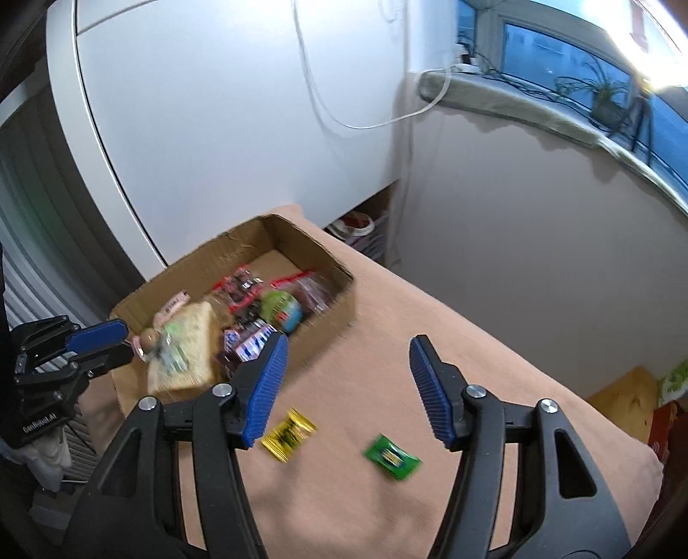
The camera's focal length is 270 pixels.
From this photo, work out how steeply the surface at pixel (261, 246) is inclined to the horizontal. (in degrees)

79

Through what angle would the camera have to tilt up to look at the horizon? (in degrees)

51

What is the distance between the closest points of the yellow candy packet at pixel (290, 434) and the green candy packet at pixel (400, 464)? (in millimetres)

48

